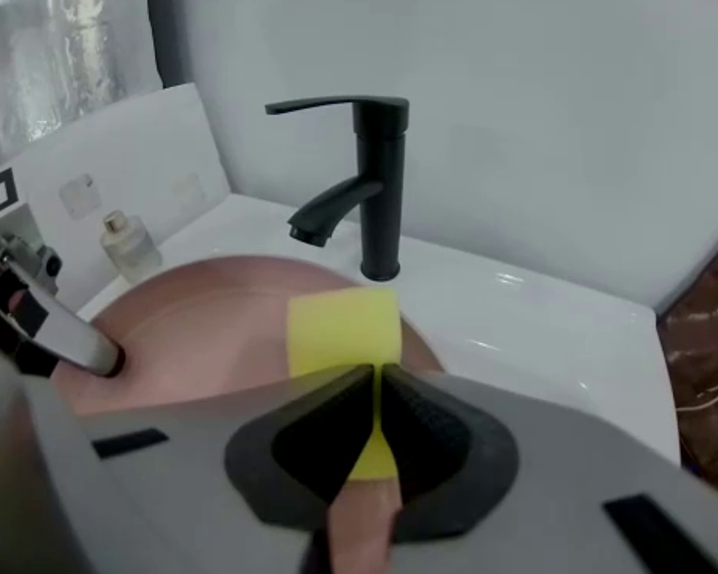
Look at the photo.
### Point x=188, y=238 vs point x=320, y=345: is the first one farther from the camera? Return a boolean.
True

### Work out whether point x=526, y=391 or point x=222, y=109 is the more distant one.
Point x=222, y=109

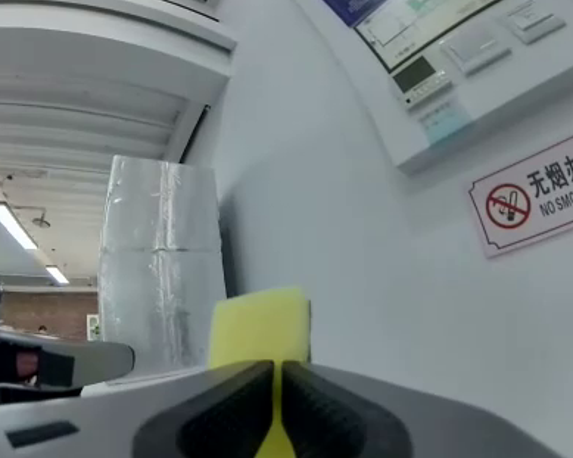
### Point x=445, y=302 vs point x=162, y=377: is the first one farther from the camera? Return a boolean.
False

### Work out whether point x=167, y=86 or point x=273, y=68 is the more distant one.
Point x=167, y=86

